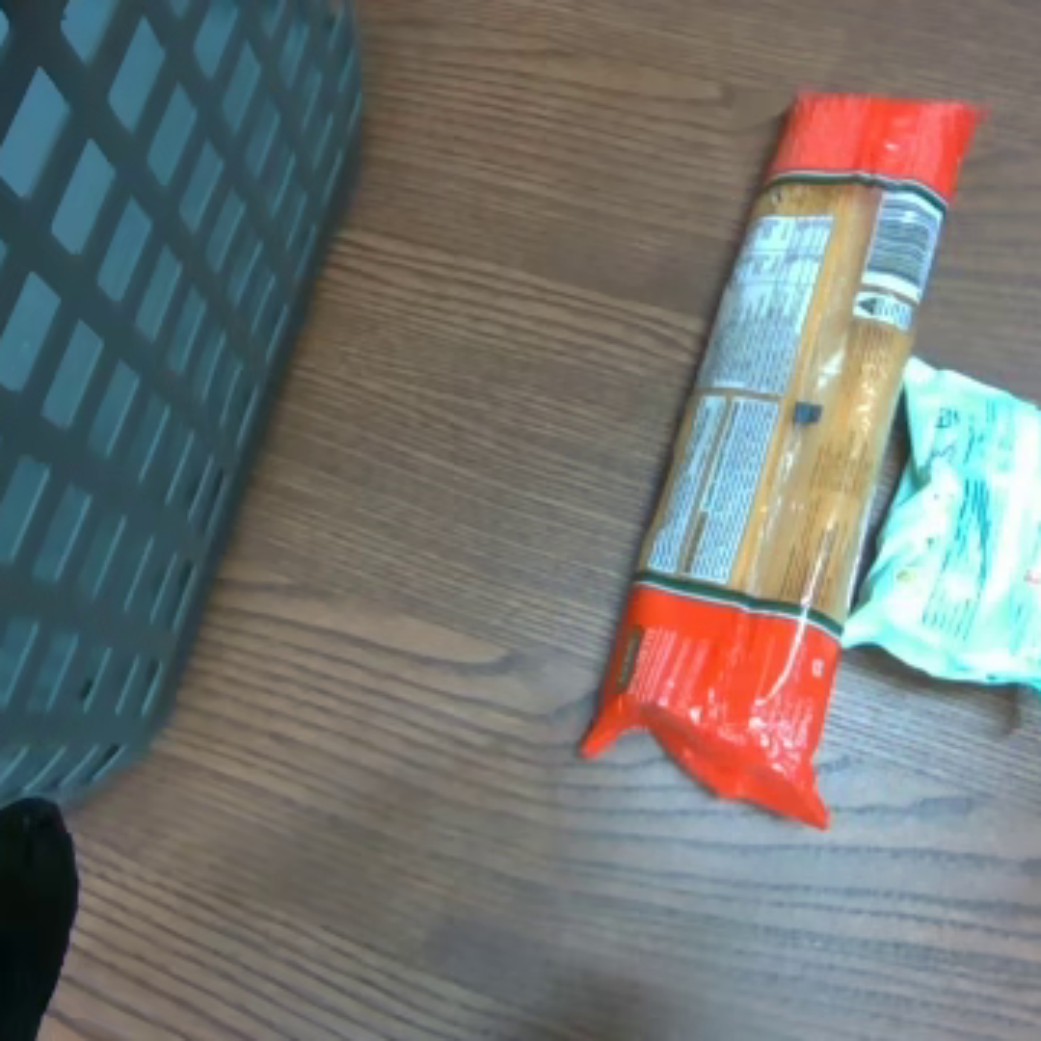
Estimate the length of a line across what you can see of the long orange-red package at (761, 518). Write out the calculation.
True span ≈ 28.4 cm
Edges: (704, 783), (853, 96)
Span in the image = √((853 − 704)² + (783 − 96)²) = 703 px
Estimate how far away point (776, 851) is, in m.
0.343
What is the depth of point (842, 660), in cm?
36.0
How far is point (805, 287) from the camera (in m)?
0.363
